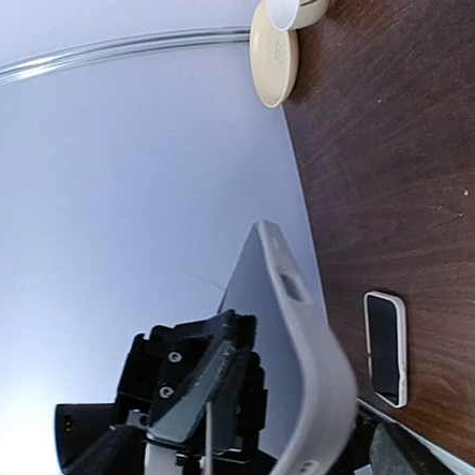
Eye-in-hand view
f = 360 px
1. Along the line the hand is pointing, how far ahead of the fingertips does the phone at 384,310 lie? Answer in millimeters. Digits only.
304
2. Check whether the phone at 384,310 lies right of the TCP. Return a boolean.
True
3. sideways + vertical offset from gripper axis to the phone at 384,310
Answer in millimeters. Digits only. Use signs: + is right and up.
[165, -149]
